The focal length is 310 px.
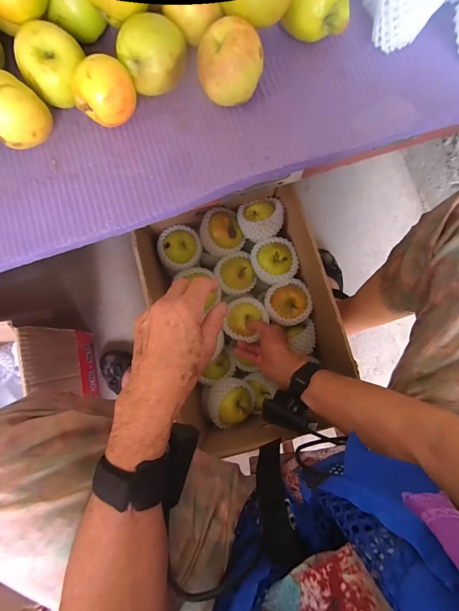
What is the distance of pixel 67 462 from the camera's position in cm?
28.0

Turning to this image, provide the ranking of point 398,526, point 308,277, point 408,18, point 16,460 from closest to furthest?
point 398,526, point 16,460, point 408,18, point 308,277

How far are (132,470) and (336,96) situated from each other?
0.393 meters

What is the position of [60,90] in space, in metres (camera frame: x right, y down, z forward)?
(-0.160, -0.204, 0.293)

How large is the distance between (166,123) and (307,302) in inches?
14.22

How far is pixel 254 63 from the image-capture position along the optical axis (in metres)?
0.283

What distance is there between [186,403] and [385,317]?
0.368m

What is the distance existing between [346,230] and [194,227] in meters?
0.385

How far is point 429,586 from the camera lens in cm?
14.1

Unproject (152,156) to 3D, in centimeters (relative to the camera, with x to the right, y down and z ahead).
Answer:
(-7.8, -15.3, 31.7)

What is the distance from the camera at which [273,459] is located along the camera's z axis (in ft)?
1.116

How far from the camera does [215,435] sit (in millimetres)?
531

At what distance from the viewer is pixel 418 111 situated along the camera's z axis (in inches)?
11.79

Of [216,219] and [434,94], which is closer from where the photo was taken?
[434,94]

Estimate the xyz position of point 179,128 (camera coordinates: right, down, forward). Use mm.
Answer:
(-51, -182, 317)

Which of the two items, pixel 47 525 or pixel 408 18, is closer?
pixel 47 525

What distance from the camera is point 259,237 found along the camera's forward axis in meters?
0.559

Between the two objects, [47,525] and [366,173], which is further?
[366,173]

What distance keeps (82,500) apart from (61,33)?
1.375 ft

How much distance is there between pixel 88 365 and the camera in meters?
0.658

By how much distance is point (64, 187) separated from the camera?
31.4 centimetres

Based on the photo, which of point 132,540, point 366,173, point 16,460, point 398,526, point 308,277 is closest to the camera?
point 398,526

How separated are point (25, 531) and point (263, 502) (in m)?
0.205
